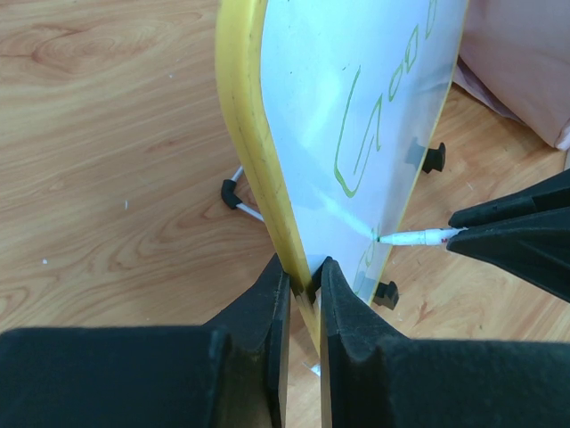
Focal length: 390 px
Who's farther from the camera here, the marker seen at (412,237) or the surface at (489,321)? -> the surface at (489,321)
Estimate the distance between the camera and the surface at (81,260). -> about 269 mm
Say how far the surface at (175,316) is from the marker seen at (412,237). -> about 172 mm
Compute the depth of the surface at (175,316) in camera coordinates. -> about 275 mm
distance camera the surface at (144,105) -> about 322 mm
